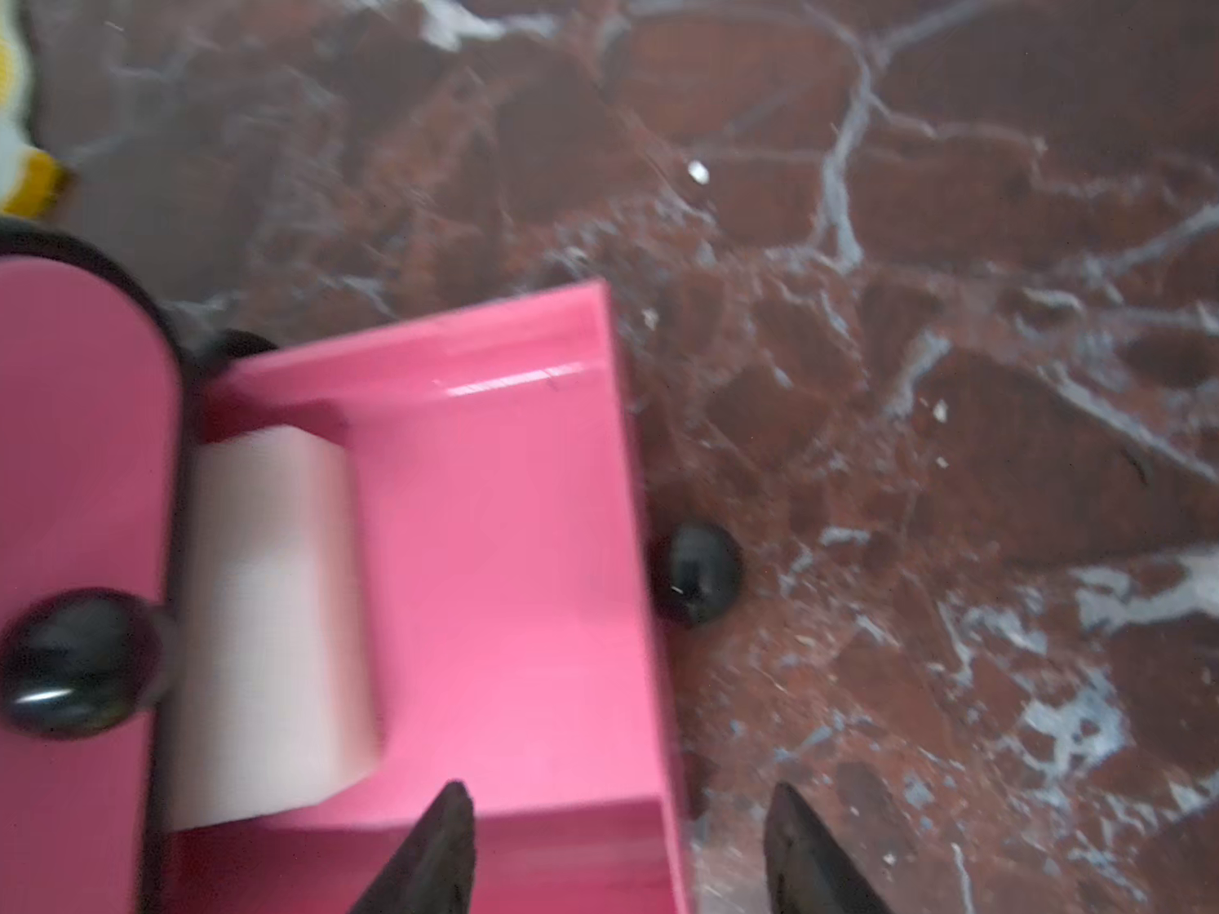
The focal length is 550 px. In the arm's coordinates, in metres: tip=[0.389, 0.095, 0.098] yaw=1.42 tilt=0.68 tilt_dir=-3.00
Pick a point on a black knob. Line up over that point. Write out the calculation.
Black knob: pixel (696, 574)
Where the gripper would land: (663, 734)
Gap right in the image ≈ 0.009 m
Gap up in the image ≈ 0.040 m
Image right, in the arm's axes = (cos(yaw), sin(yaw)) = (cos(1.42), sin(1.42)) = (0.150, 0.989)
Image up, in the arm's axes = (-sin(yaw), cos(yaw)) = (-0.989, 0.150)
Move = gap right × image right + gap up × image up = 0.009 × (0.150, 0.989) + 0.040 × (-0.989, 0.150) = (-0.038, 0.015) m
Goal = tip + move = (0.389, 0.095) + (-0.038, 0.015) = (0.351, 0.110) m
Length of the move = √((-0.038)² + 0.015²) = 0.041 m
Lined up to begin with (within 0.02 m)? 0.041 ≥ 0.02, so no
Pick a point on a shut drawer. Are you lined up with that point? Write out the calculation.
Shut drawer: pixel (17, 508)
Where the gripper would land: (663, 734)
Gap right in the image ≈ -0.134 m
Gap up in the image ≈ 0.050 m
Image right, in the arm's axes = (cos(yaw), sin(yaw)) = (cos(1.42), sin(1.42)) = (0.150, 0.989)
Image up, in the arm's axes = (-sin(yaw), cos(yaw)) = (-0.989, 0.150)
Move = gap right × image right + gap up × image up = -0.134 × (0.150, 0.989) + 0.050 × (-0.989, 0.150) = (-0.070, -0.125) m
Goal = tip + move = (0.389, 0.095) + (-0.070, -0.125) = (0.319, -0.030) m
Length of the move = √((-0.070)² + (-0.125)²) = 0.143 m
Lined up (within 0.02 m)? 0.143 ≥ 0.02, so no
